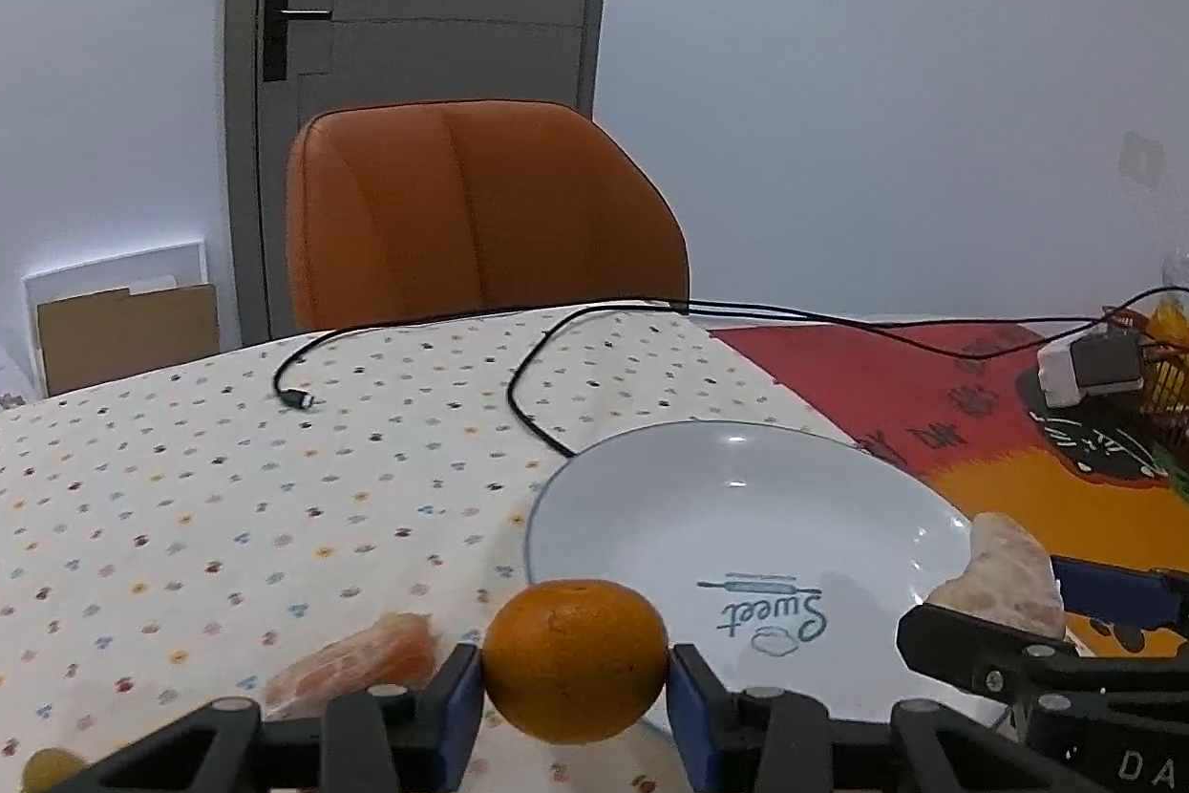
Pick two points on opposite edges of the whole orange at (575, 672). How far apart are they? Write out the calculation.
Physical size ≈ 3.5 cm
Edge pixels: (575, 579), (575, 744)
Size in the image = 744 − 579 = 165 px
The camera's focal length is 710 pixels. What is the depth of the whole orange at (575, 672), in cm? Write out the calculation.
Depth = focal length × physical size ÷ size in the image = 710 × 3.5 ÷ 165 = 15.1 cm
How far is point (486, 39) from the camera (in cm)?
142.5
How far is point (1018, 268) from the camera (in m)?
0.767
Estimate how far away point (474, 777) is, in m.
0.222
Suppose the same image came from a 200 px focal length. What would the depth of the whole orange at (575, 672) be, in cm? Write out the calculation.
Depth = focal length × physical size ÷ size in the image = 200 × 3.5 ÷ 165 = 4.2 cm
